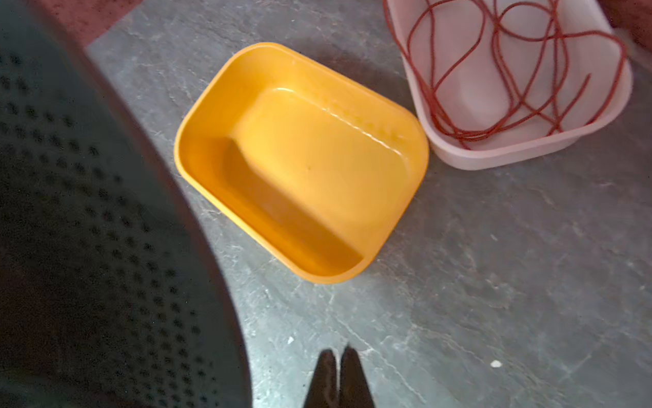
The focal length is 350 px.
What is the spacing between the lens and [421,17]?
38.6 centimetres

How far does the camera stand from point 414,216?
34.2 centimetres

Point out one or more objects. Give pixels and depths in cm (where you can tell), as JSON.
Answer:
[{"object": "empty orange tub", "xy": [303, 163], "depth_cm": 38.6}, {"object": "loose red cord", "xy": [501, 35]}, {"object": "translucent white tub", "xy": [506, 153], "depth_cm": 27.0}, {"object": "spool", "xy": [32, 195]}]

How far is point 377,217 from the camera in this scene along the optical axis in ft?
1.138

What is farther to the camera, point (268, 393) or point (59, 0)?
point (59, 0)

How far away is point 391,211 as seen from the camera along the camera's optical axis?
0.343 meters

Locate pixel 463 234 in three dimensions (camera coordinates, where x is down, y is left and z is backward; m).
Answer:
(0.025, -0.130, -0.326)

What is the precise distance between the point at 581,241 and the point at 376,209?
0.180 meters

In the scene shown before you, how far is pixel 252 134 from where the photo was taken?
0.415 metres

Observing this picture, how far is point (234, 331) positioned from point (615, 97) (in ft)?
1.051

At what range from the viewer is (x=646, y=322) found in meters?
0.274

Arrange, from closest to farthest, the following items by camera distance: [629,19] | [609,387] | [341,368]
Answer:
[341,368], [609,387], [629,19]

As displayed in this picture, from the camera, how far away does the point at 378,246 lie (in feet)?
0.913

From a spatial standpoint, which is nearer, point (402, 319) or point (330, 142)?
point (402, 319)

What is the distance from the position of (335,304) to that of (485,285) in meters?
0.137

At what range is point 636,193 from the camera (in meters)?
0.295

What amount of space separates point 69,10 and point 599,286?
788 millimetres

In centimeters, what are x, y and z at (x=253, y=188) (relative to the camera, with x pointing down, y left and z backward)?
(-1.8, 8.2, -39.6)
